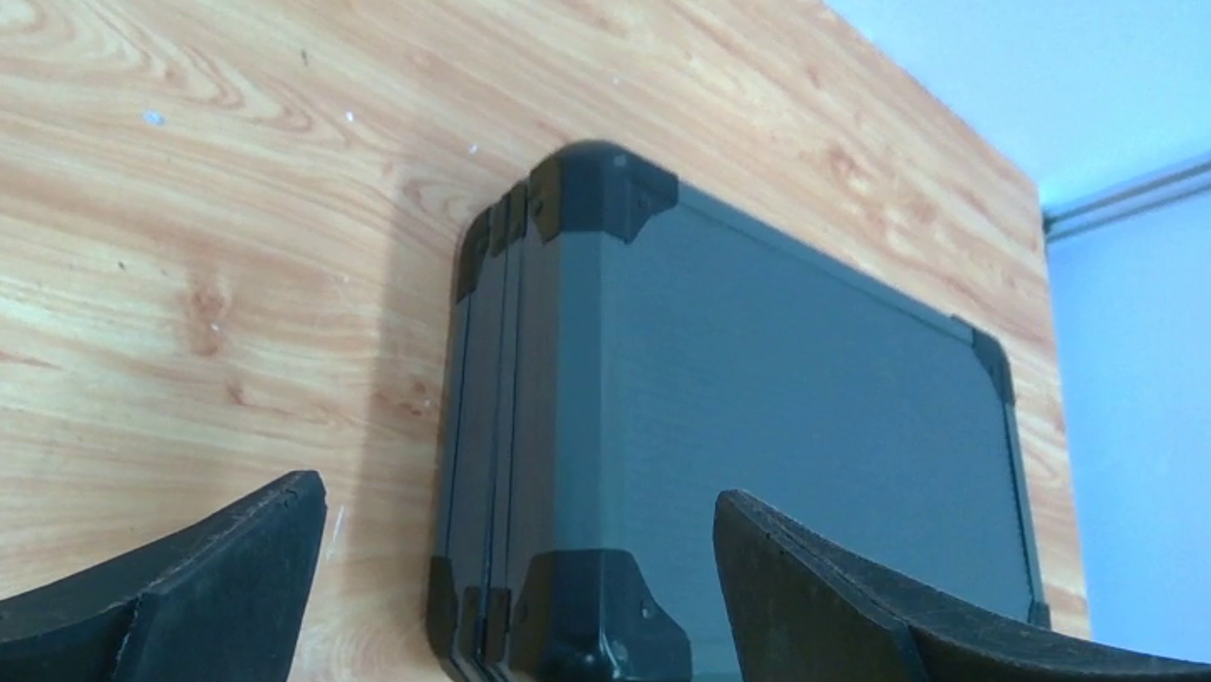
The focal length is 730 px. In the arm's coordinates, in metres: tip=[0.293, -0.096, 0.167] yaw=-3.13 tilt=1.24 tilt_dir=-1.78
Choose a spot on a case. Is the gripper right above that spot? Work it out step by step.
Case: pixel (769, 371)
Going straight down, the gripper lands at: (294, 556)
Offset right in the image: about 0.160 m
Offset up in the image: about 0.080 m
Image right, in the arm's axes = (cos(yaw), sin(yaw)) = (cos(-3.13), sin(-3.13)) = (-1.000, -0.012)
Image up, in the arm's axes = (-sin(yaw), cos(yaw)) = (0.012, -1.000)
Move = offset right * image right + offset up * image up = 0.160 * (-1.000, -0.012) + 0.080 * (0.012, -1.000) = (-0.159, -0.082) m
Goal = tip + move = (0.293, -0.096) + (-0.159, -0.082) = (0.134, -0.178) m
Distance to move = sqrt((-0.159)^2 + (-0.082)^2) = 0.179 m
Lined up (within 0.02 m)? 0.179 >= 0.02, so no
